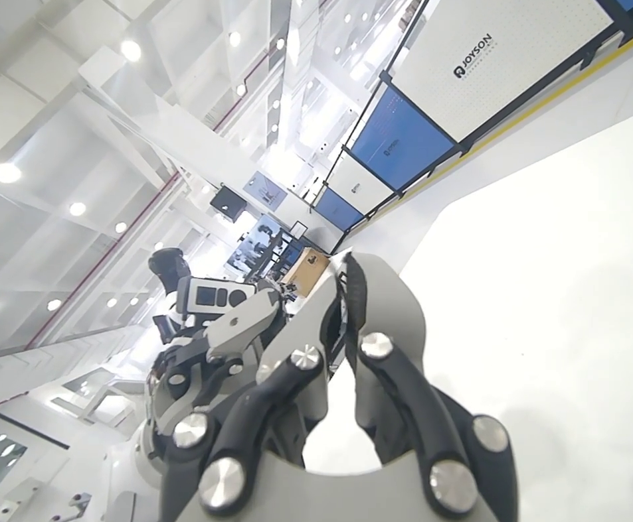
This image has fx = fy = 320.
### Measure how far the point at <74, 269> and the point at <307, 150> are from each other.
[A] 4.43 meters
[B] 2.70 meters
A

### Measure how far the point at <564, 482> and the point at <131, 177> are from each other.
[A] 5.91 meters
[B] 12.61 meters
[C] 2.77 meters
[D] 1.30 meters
A

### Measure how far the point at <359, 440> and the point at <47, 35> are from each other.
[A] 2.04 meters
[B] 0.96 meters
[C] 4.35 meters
C

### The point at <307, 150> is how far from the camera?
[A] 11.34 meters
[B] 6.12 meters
B

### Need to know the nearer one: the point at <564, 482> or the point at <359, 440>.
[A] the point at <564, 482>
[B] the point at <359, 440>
A

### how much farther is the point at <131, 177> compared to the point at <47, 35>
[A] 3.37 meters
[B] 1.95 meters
B

